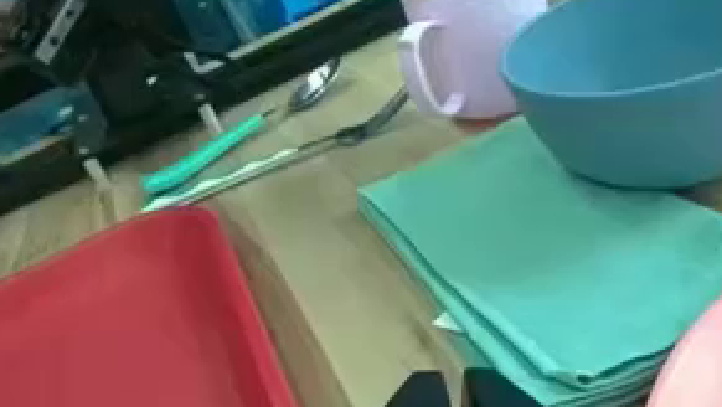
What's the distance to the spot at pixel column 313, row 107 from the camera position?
It's about 64.0cm away.
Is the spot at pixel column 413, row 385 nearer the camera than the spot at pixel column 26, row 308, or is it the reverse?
The spot at pixel column 413, row 385 is closer to the camera.
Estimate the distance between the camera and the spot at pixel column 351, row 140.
About 55.6cm from the camera.
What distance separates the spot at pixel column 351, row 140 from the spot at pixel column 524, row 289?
They're about 24.9cm apart.
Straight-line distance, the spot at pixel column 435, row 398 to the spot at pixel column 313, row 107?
About 55.8cm.
